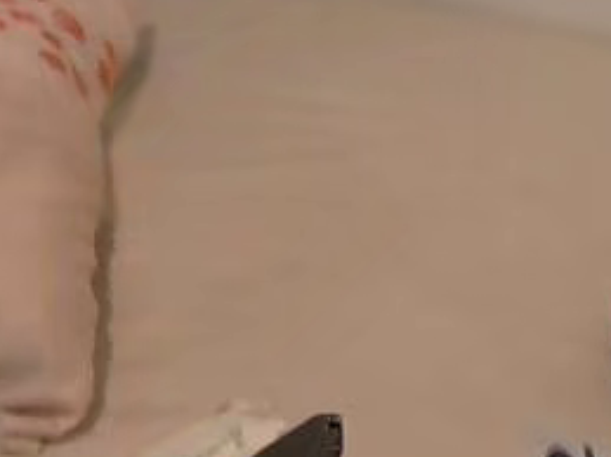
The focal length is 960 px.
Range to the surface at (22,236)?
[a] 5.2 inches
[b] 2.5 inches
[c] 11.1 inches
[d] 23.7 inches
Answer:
[d]
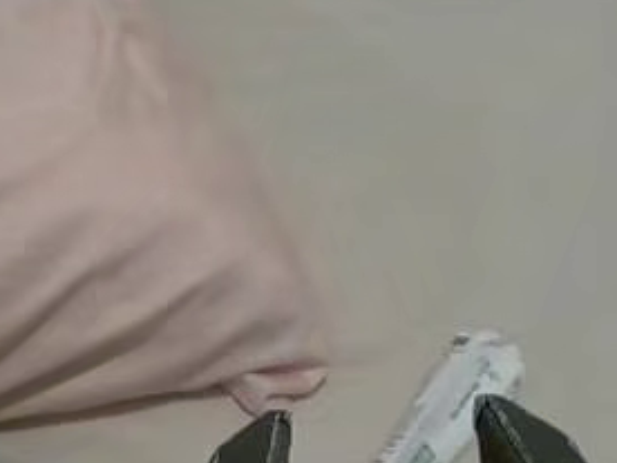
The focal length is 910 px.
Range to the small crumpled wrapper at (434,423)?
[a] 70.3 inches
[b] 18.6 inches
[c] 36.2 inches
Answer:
[b]
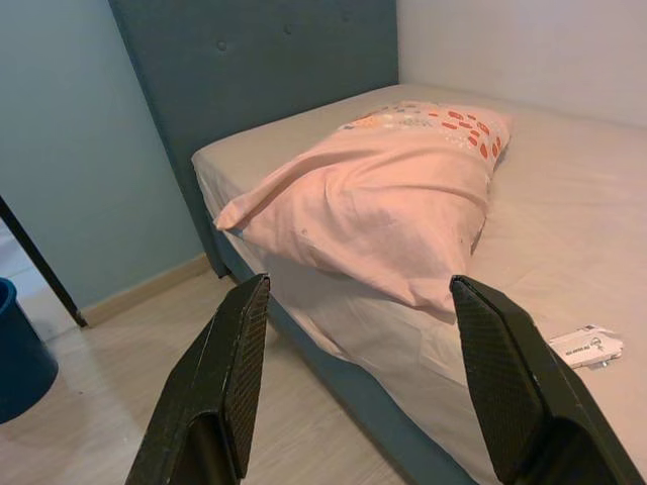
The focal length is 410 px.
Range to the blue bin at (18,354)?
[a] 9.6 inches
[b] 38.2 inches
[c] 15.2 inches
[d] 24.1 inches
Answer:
[b]
